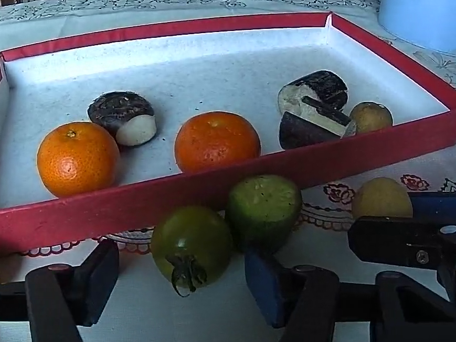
After rotating the image 360 degrees, is the cut green fruit at pixel <264, 206> on the left or right of the dark green tomato at pixel <192, 246>?
Right

To shift a digital zoom from framing the dark green tomato at pixel <192, 246> to framing the cut green fruit at pixel <264, 206>, which horizontal direction must the view pan in the image, left or right?
Right

